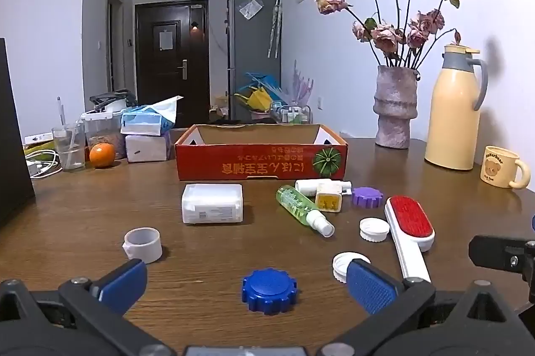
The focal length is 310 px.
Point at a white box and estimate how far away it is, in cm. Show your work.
Location: (212, 203)
Opposite edges: (181, 204), (242, 204)
Apparent size = 242 - 181 = 61 px
True size ≈ 8.4 cm
Distance = focal length * true size / apparent size = 310 * 8.4 / 61 = 42.7 cm
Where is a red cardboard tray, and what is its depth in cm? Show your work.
Location: (262, 161)
Opposite edges: (175, 153), (349, 150)
Apparent size = sqrt((349 - 175)^2 + (153 - 150)^2) = 174 px
True size ≈ 33.0 cm
Distance = focal length * true size / apparent size = 310 * 33.0 / 174 = 58.8 cm
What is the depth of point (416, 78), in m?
0.771
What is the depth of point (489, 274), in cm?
28.7
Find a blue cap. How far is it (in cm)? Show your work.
Location: (269, 290)
Opposite edges: (241, 291), (298, 291)
Apparent size = 298 - 241 = 57 px
True size ≈ 5.3 cm
Distance = focal length * true size / apparent size = 310 * 5.3 / 57 = 28.8 cm
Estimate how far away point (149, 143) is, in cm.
71.1
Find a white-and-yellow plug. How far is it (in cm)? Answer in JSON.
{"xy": [329, 197], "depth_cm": 45.7}
